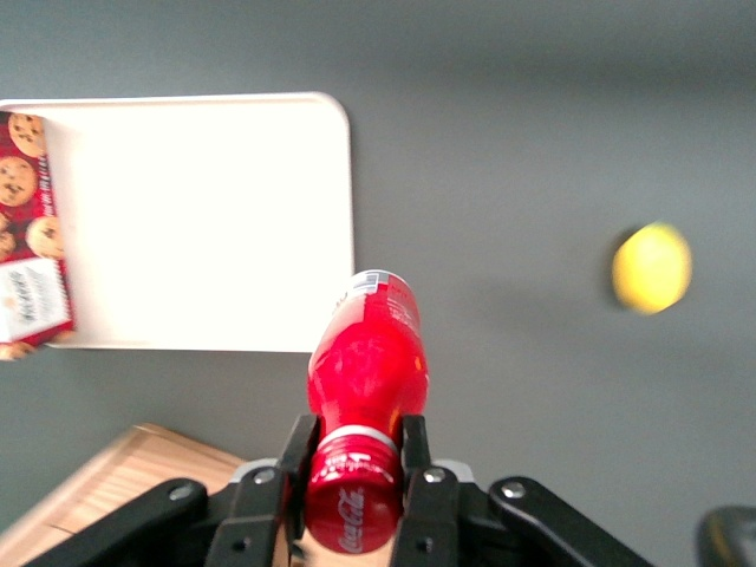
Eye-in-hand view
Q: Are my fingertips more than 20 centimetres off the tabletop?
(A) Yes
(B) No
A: (A) Yes
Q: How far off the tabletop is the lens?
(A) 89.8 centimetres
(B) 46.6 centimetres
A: (B) 46.6 centimetres
